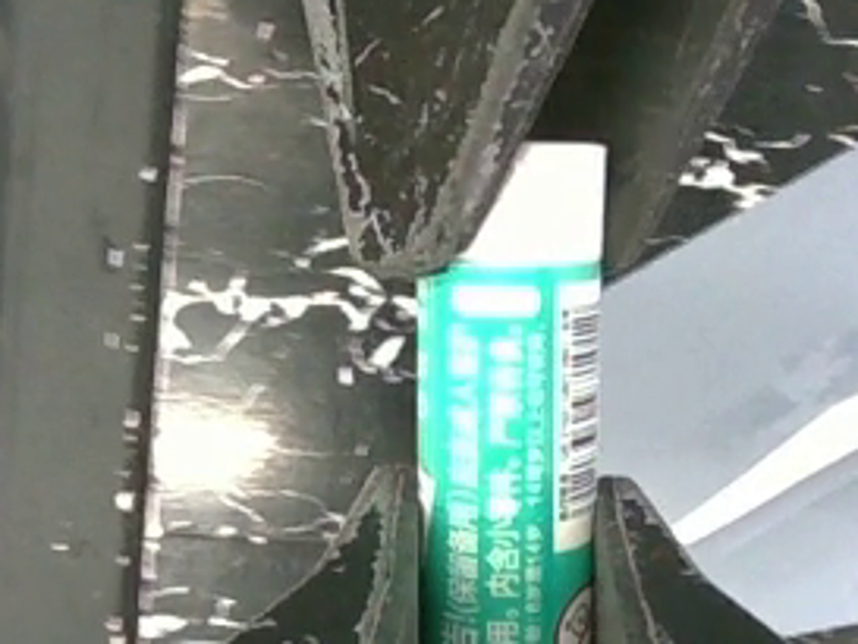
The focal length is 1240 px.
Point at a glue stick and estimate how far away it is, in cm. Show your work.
Pixel: (504, 322)
Opposite edges: (425, 500), (591, 503)
Apparent size = sqrt((591 - 425)^2 + (503 - 500)^2) = 166 px
Physical size: about 1.7 cm
Depth = focal length * physical size / apparent size = 1240 * 1.7 / 166 = 12.7 cm
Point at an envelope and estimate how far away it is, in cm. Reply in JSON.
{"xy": [847, 378], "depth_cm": 46.8}
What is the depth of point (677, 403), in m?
0.46
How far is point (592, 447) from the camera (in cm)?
13.0
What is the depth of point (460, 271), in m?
0.12
